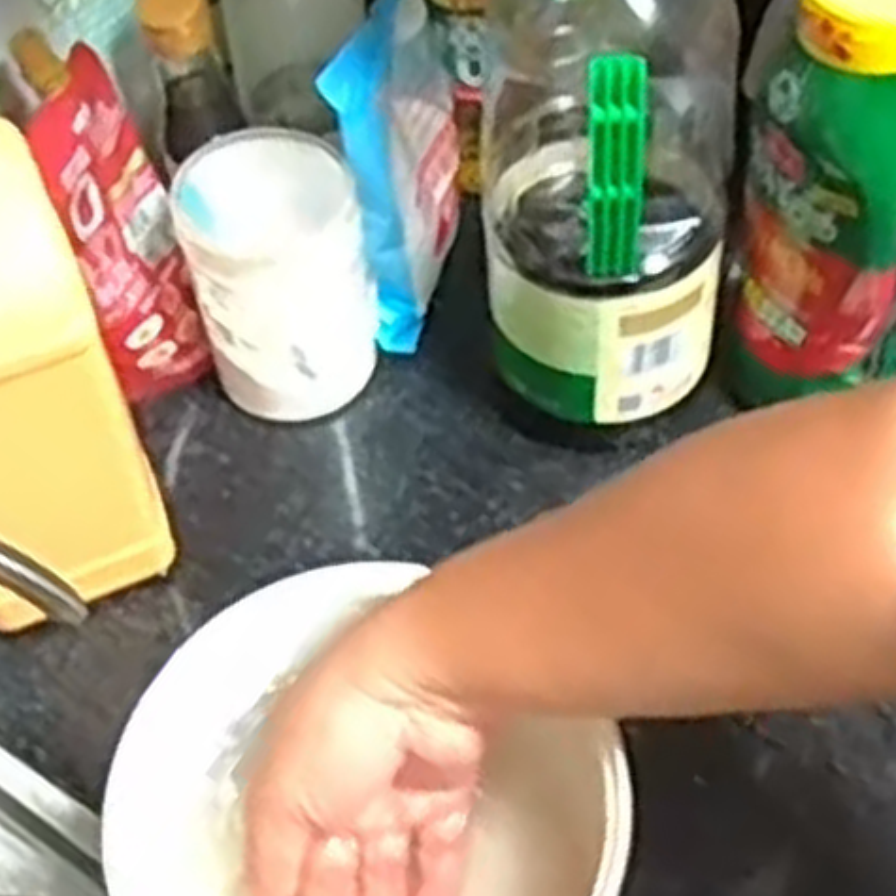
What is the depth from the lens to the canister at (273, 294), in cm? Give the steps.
Edges: (244, 129), (318, 420)
True size across the line of sight: about 14.7 cm
Apparent size = sqrt((318 - 244)^2 + (420 - 129)^2) = 300 px
Focal length: about 1420 px
Depth = focal length * true size / apparent size = 1420 * 14.7 / 300 = 69.6 cm
